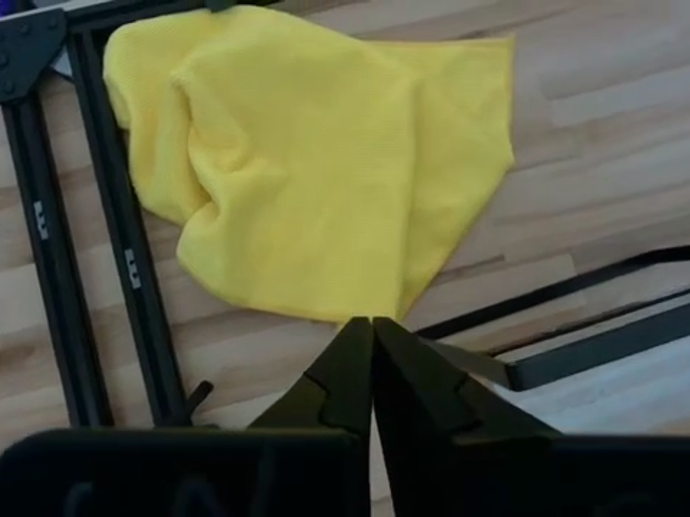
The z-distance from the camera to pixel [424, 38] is 374 mm.
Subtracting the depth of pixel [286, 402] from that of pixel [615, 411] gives 136 mm.
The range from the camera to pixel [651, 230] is 368 mm.
